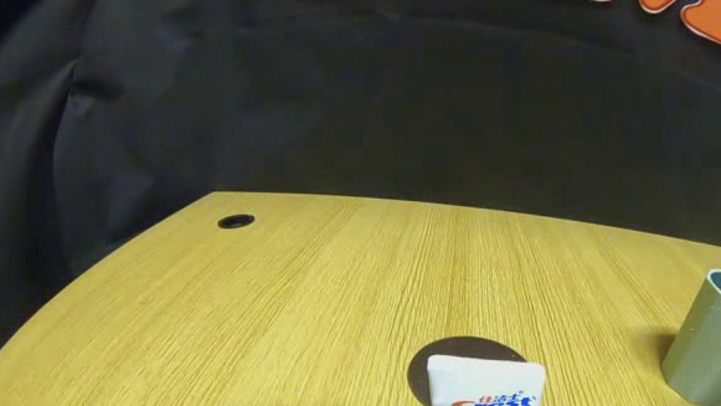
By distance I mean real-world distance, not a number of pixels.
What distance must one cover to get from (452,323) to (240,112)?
574 millimetres

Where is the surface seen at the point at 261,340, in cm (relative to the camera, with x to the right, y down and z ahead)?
(-8.7, 12.0, 30.4)

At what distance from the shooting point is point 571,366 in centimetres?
24.9

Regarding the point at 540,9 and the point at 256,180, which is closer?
the point at 540,9

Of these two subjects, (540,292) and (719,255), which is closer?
(540,292)

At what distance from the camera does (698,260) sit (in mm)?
464

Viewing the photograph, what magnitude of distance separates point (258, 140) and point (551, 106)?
490 millimetres

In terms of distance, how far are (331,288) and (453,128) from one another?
1.175ft

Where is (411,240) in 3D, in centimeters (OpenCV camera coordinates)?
(6.5, 5.4, 50.6)

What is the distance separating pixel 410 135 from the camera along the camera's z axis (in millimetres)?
632

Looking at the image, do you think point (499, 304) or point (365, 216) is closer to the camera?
point (499, 304)

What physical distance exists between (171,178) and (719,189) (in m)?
1.041

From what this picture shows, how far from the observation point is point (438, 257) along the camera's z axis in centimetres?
45.5

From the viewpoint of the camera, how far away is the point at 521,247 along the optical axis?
48.9 centimetres

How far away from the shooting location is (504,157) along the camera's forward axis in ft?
1.980

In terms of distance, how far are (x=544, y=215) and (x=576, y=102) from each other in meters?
0.229

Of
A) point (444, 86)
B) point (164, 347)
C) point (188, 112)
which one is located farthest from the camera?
point (188, 112)

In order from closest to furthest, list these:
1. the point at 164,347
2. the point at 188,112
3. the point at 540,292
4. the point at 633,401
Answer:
1. the point at 633,401
2. the point at 164,347
3. the point at 540,292
4. the point at 188,112

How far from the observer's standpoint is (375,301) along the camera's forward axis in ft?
1.186

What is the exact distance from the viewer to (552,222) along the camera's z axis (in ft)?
1.962

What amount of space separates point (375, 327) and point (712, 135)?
622mm

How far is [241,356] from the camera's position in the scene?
11.13 inches

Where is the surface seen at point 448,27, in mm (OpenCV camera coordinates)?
(103, -305, 540)
